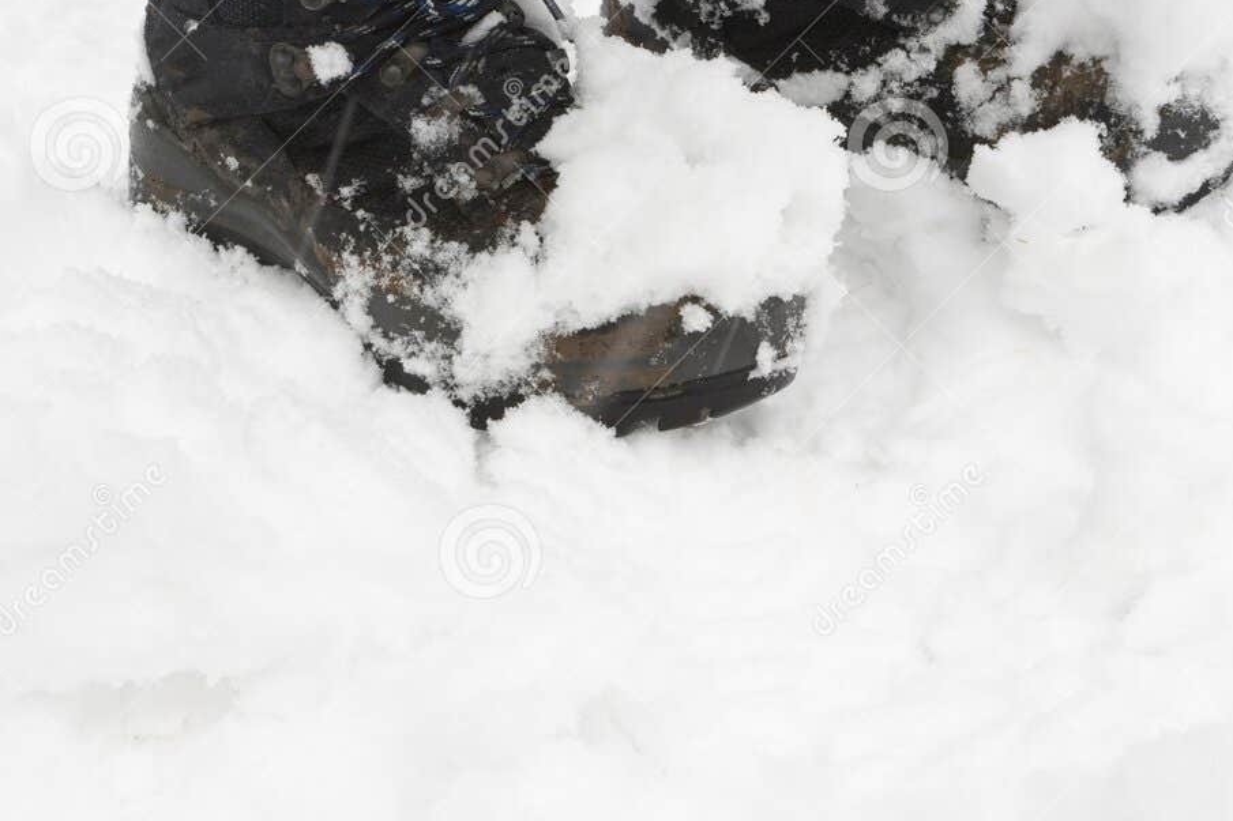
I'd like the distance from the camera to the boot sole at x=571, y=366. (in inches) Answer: Roughly 32.5 inches
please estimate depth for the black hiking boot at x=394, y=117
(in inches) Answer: Roughly 32.8 inches
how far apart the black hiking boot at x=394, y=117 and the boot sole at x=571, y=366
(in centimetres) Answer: Roughly 11.6 centimetres
